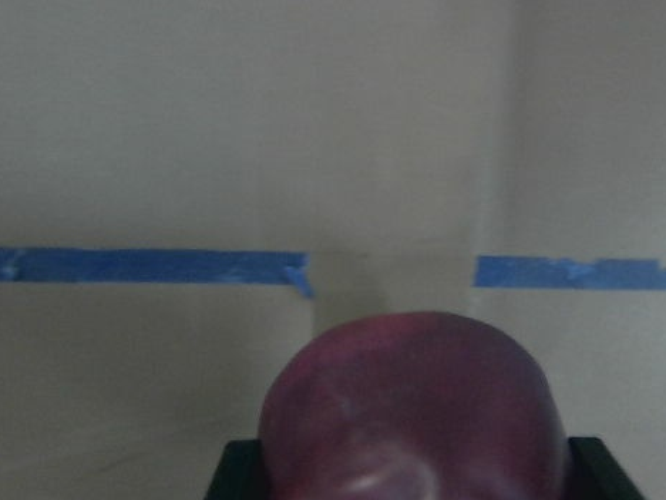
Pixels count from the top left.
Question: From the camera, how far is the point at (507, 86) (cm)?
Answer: Its depth is about 17.8 centimeters.

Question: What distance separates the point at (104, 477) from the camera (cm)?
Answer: Around 19.5 centimeters.

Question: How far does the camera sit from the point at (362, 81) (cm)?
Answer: 17.5 centimeters from the camera.

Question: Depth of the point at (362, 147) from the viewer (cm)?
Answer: Somewhere near 17.9 centimeters.

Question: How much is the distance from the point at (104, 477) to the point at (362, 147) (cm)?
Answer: Straight line: 12.0 centimeters.

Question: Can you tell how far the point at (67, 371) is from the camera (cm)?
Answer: About 18.7 centimeters from the camera.

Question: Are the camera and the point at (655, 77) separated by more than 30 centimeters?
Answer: no

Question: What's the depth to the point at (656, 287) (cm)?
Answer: 19.5 centimeters or so.

